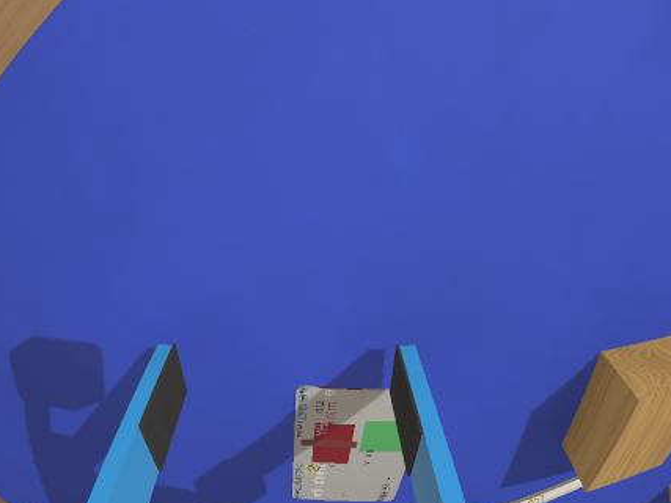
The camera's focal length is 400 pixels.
### The card, left or right of the fingertips, and how much, in cm?
right by 2.4 cm

### Give me the in-plane correction for aiming the gripper at the pencil. Use cm.
right by 13.4 cm and down by 12.0 cm

### The card: how far above or below the gripper axis, as the wrist camera sees it, in cm?
down by 5.3 cm

### How far ahead of the fingertips is the card, measured along the gripper's pointing direction, in cm?
about 0.7 cm

### how far is pixel (200, 253) away from the gripper tips
Use cm.
about 5.0 cm

### How far apart are the jaw tips and pixel (84, 41), in cm?
about 13.0 cm

### As seen by the hand camera, should the hand move up or down to line up on the block near (635, 409)?
down

